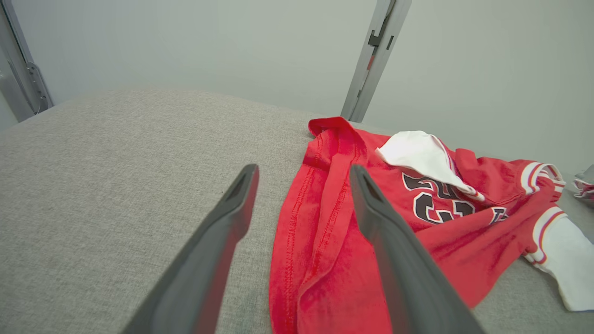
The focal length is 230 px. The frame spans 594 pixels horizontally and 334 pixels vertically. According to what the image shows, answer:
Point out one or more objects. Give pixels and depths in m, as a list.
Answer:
- garment [417,223]: 0.213 m

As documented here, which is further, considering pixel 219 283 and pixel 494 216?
pixel 494 216

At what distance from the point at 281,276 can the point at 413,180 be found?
203 millimetres

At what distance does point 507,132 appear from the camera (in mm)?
732

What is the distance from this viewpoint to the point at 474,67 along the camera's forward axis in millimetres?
618

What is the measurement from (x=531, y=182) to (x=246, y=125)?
1.208ft

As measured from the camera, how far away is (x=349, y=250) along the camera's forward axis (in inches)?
7.41

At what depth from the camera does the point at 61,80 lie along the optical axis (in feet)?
2.24

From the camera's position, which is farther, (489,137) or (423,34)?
(489,137)

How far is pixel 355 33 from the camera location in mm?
584

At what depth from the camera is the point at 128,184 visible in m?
0.20

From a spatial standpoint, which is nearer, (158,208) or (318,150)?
(158,208)

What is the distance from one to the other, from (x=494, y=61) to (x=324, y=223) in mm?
752

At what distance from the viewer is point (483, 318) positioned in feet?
0.55

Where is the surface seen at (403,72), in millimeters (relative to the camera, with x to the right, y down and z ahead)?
(305, -248, 638)

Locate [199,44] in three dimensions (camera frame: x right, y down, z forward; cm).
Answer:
(-26.9, -31.6, 61.4)

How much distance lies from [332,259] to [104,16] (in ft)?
2.70

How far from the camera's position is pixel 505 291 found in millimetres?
188
